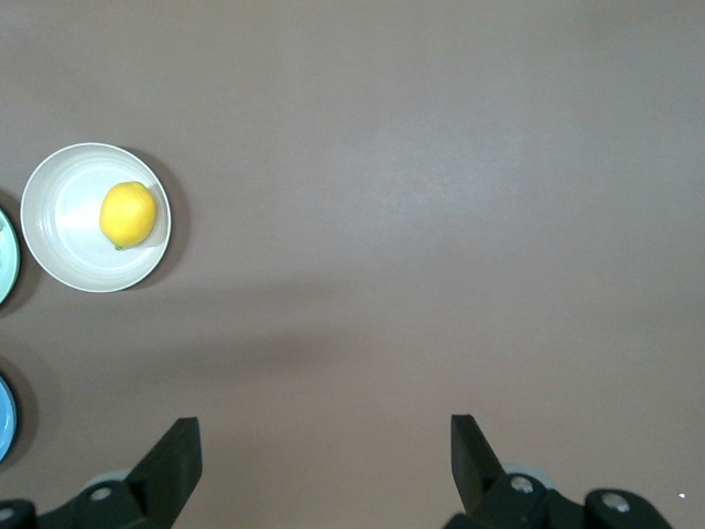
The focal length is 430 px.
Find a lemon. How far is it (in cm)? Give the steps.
Pixel: (128, 214)
Endpoints: (106, 235), (150, 191)
Apparent size = √((150 − 106)² + (235 − 191)²) = 62 px
Actual size ≈ 7.9 cm
Depth = focal length × actual size / apparent size = 430 × 7.9 / 62 = 54.8 cm
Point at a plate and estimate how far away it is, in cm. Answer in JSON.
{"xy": [66, 220], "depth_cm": 58.1}
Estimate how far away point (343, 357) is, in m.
0.614
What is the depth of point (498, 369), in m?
0.619
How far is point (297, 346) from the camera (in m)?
0.611
